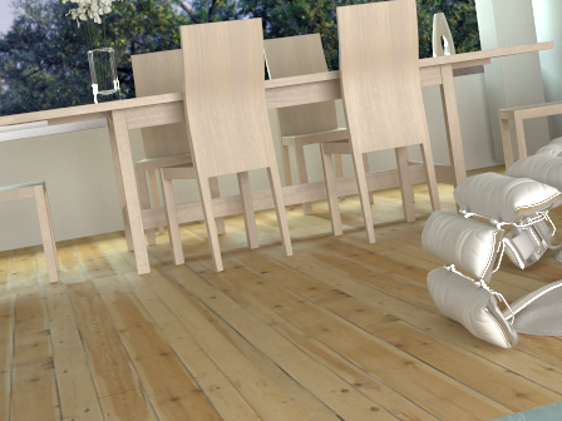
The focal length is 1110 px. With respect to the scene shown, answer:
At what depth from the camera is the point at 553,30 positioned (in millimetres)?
7078

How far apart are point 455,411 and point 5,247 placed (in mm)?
4951

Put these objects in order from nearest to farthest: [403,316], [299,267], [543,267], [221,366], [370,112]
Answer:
[221,366], [403,316], [543,267], [299,267], [370,112]

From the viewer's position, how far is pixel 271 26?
295 inches

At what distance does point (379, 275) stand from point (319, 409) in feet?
5.13

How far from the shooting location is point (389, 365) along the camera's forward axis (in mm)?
2709

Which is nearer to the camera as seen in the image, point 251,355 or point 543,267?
point 251,355

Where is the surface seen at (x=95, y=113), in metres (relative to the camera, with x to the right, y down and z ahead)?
(-0.81, -0.43, 5.03)

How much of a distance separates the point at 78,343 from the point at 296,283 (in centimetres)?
84

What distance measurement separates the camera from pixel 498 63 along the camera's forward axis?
7.00 metres

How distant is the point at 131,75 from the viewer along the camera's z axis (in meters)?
7.31

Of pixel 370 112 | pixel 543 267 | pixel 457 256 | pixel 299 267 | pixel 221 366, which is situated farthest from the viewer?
pixel 370 112

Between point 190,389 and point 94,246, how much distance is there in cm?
359

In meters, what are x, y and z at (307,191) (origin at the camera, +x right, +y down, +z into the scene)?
(0.14, -0.10, 5.51)

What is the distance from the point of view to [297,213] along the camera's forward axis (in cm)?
637

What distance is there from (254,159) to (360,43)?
0.67 meters

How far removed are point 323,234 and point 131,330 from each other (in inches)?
68.9

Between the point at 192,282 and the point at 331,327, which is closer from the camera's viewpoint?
the point at 331,327

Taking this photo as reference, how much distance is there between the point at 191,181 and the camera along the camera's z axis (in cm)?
701

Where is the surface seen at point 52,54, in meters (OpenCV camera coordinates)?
(-1.44, -0.99, 7.19)

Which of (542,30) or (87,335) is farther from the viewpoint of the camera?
(542,30)

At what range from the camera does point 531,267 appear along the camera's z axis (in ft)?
12.0

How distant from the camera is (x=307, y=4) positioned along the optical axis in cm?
754
